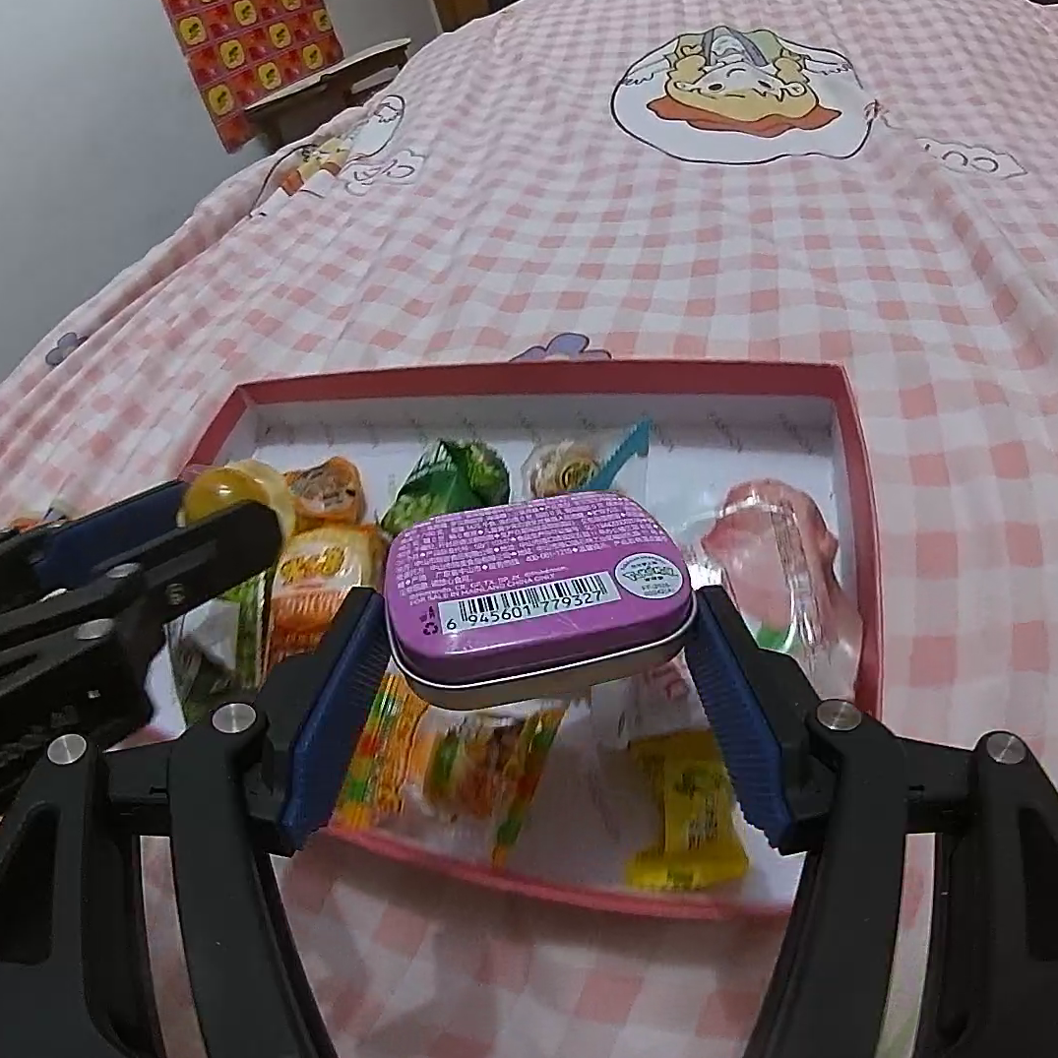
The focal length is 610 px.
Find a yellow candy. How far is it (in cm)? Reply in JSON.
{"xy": [683, 805], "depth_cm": 12.9}
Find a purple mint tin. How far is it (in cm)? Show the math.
Location: (539, 568)
Endpoints: (389, 631), (688, 572)
Span in pixels = √((688 − 389)² + (631 − 572)²) = 305 px
Physical span ≈ 5.6 cm
Depth = focal length × physical span ÷ span in pixels = 610 × 5.6 ÷ 305 = 11.2 cm
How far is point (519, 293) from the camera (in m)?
0.340
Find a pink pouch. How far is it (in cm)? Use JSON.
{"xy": [786, 557], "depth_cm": 15.3}
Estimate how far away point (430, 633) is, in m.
0.102
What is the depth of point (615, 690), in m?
0.152
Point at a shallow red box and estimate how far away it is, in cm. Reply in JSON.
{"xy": [853, 469], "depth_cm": 17.4}
